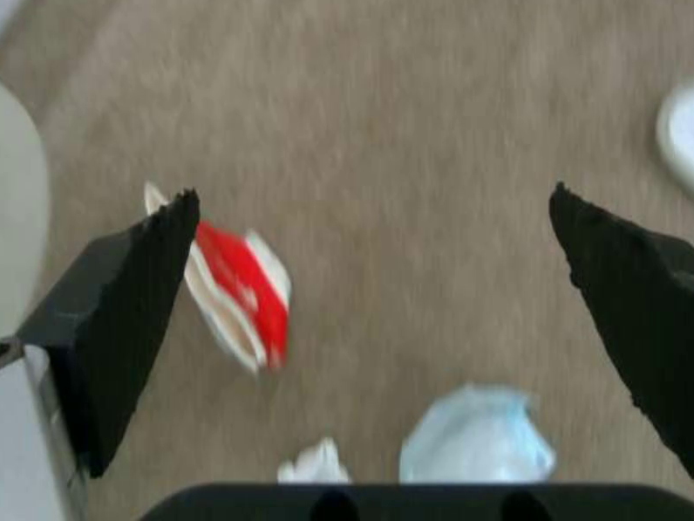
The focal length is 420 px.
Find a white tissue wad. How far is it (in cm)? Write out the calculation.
Pixel: (477, 436)
Edge pixels: (411, 434), (540, 434)
Span in pixels = 540 - 411 = 129 px
True span ≈ 9.7 cm
Depth = focal length * true span / span in pixels = 420 * 9.7 / 129 = 31.6 cm
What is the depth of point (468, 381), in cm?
35.2
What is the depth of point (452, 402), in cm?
32.6
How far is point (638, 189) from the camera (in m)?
0.380
